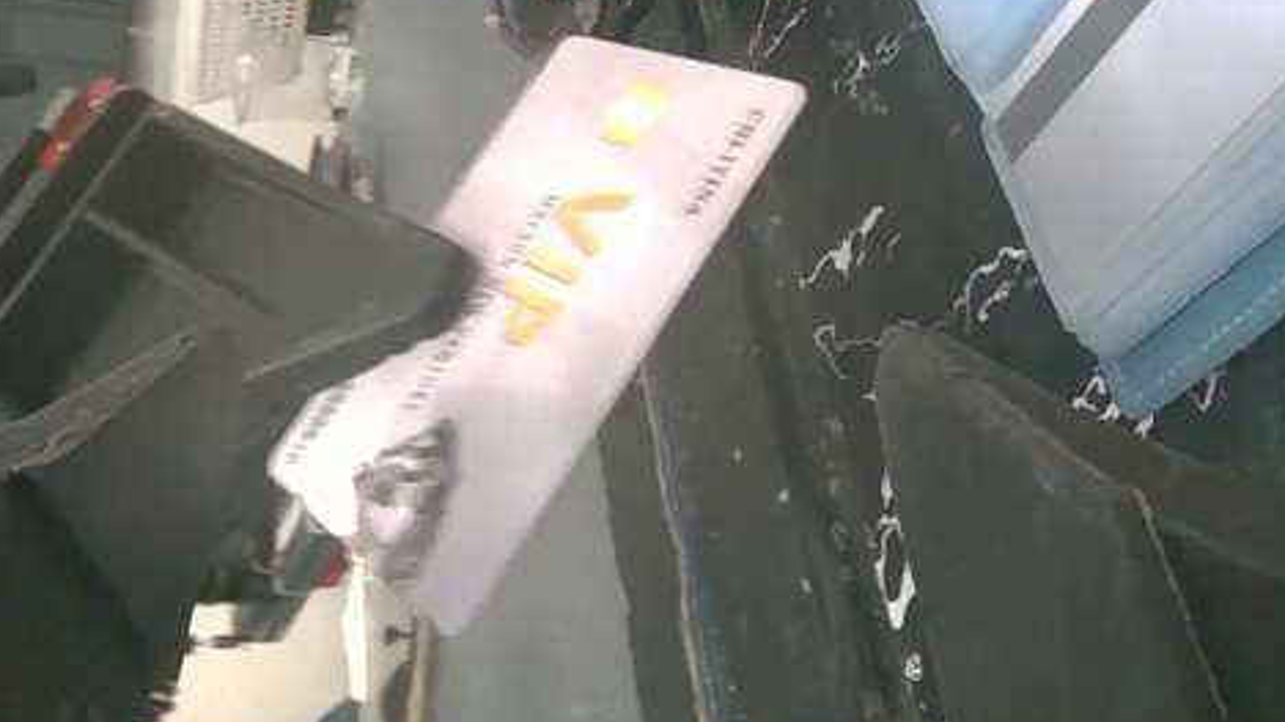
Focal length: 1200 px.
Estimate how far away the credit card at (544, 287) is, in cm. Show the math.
Physical size ≈ 8.6 cm
Edges: (359, 555), (698, 65)
Size in pixels = √((698 - 359)² + (555 - 65)²) = 596 px
Distance = focal length × physical size / size in pixels = 1200 × 8.6 / 596 = 17.3 cm
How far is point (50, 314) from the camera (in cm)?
21.0
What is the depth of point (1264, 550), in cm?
7.3
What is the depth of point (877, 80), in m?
0.330
